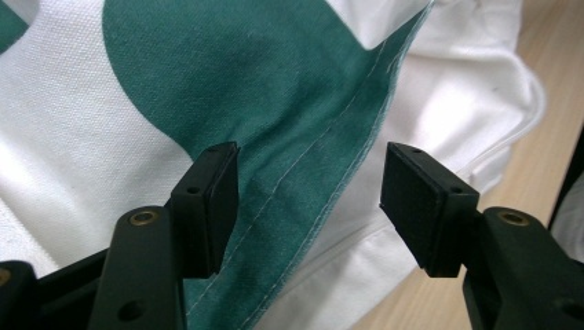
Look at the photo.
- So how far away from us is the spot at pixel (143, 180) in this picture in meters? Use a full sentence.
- The spot at pixel (143, 180) has a depth from the camera of 0.125 meters.
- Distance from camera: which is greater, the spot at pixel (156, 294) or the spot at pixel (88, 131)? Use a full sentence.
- As for the spot at pixel (156, 294) and the spot at pixel (88, 131), the farther away is the spot at pixel (88, 131).
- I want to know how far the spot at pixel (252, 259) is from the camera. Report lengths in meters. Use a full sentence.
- The camera depth at the spot at pixel (252, 259) is 0.117 meters.
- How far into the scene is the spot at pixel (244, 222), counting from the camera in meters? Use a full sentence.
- In this image, the depth of the spot at pixel (244, 222) is roughly 0.126 meters.
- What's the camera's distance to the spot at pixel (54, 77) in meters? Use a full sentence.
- The spot at pixel (54, 77) lies at roughly 0.114 meters from the camera.
